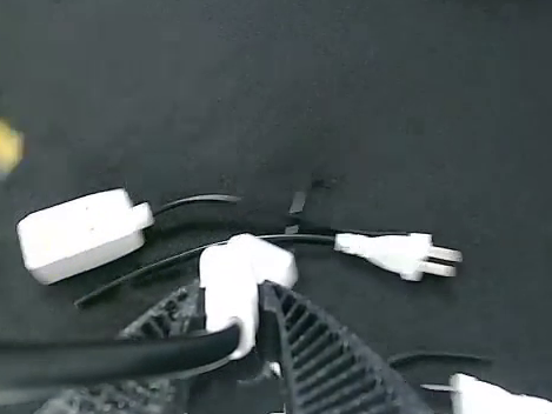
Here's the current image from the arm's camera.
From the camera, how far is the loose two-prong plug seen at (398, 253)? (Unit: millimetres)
248 mm
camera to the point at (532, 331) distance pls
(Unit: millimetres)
246 mm
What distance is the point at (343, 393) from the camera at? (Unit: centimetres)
9.2 cm
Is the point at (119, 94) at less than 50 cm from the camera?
Yes
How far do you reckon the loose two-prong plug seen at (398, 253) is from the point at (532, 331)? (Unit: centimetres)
7.0 cm
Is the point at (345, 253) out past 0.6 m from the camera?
No
